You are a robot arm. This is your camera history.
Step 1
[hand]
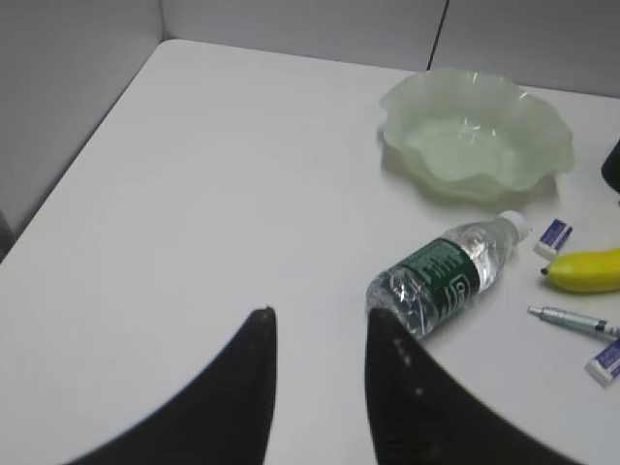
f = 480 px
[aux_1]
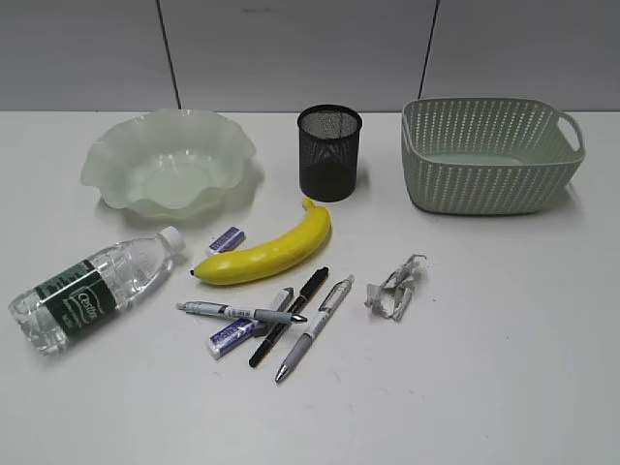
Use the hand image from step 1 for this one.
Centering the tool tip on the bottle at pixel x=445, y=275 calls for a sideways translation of 4 inches to the right.
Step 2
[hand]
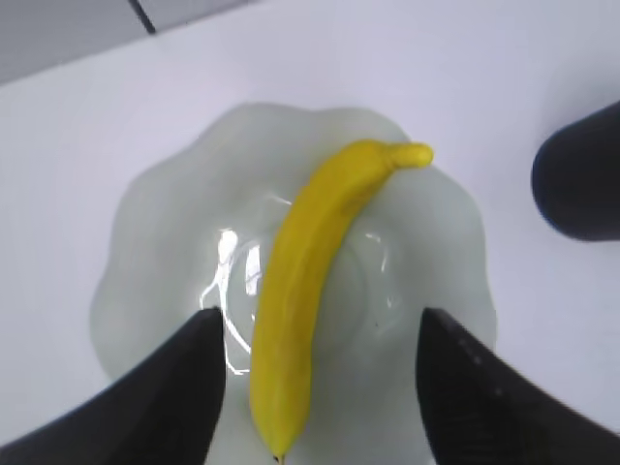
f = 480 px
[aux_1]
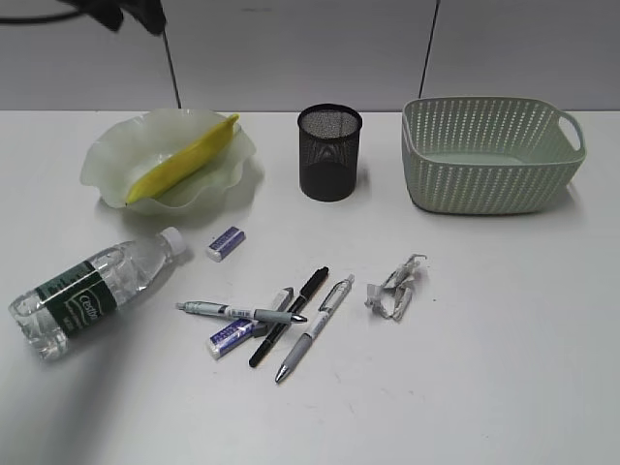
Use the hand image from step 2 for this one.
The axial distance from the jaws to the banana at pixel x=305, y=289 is 6 inches.
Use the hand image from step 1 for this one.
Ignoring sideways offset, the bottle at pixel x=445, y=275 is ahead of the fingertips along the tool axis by 9 inches.
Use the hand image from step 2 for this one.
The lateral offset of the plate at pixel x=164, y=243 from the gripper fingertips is 4 inches to the left.
